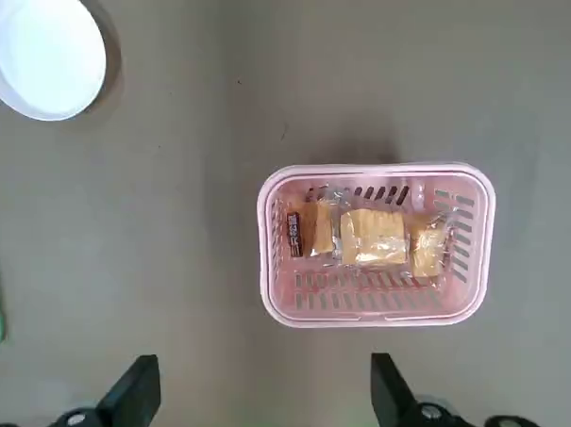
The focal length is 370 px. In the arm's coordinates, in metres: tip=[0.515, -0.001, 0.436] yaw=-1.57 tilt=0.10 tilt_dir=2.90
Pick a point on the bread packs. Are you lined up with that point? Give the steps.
Bread packs: at (373, 238)
Spot straight below the gripper: (289, 211)
Gap right in the picture ≈ 0.108 m
Gap up in the picture ≈ -0.026 m
Picture right, in the arm's axes = (cos(yaw), sin(yaw)) = (cos(-1.57), sin(-1.57)) = (0.001, -1.000)
Picture up, in the arm's axes = (-sin(yaw), cos(yaw)) = (1.000, 0.001)
Move = gap right * picture right + gap up * picture up = 0.108 * (0.001, -1.000) + (-0.026) * (1.000, 0.001) = (-0.026, -0.108) m
New position = tip + move = (0.515, -0.001) + (-0.026, -0.108) = (0.489, -0.109) m
Length of the move = sqrt((-0.026)^2 + (-0.108)^2) = 0.111 m
Lined up (within 0.02 m)? 0.111 >= 0.02, so no
